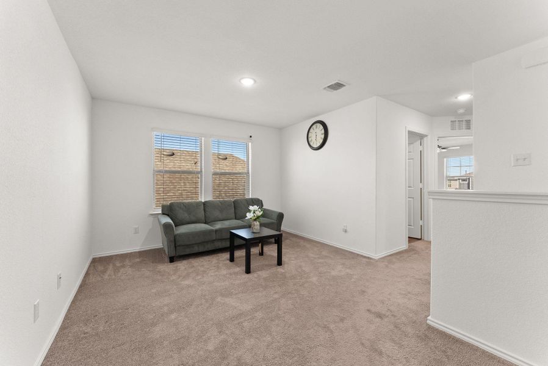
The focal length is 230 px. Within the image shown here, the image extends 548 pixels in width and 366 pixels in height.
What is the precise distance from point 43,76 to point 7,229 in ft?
3.83

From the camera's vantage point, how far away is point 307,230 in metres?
5.12

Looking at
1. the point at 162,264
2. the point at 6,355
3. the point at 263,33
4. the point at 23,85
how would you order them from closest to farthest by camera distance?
the point at 6,355 → the point at 23,85 → the point at 263,33 → the point at 162,264

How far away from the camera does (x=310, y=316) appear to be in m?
2.12

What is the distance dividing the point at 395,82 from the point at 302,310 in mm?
3098

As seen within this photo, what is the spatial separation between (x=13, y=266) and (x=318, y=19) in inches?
105

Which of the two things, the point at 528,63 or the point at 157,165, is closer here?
the point at 528,63

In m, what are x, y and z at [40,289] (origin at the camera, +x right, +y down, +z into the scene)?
(-1.61, 0.73, 1.61)

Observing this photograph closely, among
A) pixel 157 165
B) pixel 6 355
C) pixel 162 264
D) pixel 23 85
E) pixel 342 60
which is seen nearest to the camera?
pixel 6 355

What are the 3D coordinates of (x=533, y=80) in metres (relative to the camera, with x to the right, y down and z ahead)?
(2.61, -1.03, 2.36)

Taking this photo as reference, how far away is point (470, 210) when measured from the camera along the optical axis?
186cm

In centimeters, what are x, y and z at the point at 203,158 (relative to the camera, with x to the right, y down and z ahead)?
(-147, -52, 488)

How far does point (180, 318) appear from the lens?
6.88 ft

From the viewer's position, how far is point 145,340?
181 cm

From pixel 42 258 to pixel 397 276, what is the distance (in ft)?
11.8

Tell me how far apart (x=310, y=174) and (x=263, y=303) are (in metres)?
3.22

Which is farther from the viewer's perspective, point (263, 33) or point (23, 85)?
point (263, 33)

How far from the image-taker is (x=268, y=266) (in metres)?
3.34

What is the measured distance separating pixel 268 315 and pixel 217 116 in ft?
12.9

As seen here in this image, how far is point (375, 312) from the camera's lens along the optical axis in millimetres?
2188

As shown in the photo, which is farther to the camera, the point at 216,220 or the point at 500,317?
the point at 216,220

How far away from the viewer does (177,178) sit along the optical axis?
15.2ft

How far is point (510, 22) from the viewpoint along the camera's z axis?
6.68 feet
